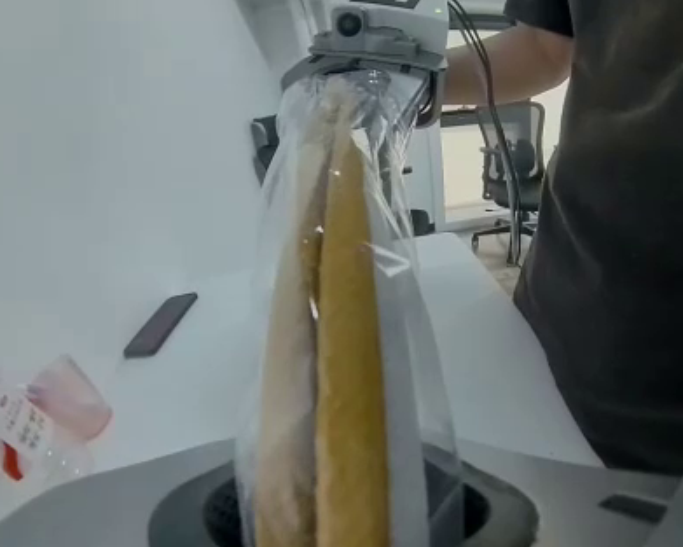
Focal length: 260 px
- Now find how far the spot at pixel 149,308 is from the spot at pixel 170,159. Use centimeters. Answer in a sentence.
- It comes to 37.9 cm.
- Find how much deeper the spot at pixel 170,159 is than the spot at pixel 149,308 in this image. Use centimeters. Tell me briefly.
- Something like 12.6 cm.
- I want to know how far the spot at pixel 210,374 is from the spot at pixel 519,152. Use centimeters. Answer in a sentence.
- They're about 233.1 cm apart.
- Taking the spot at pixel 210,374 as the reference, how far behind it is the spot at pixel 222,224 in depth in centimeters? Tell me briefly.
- Roughly 50.2 cm.
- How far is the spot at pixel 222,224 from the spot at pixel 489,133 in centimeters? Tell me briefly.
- approx 194.1 cm
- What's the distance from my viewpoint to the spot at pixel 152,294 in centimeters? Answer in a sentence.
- I'd say 46.4 cm.
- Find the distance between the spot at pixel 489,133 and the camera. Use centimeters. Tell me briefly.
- Close to 171.1 cm.
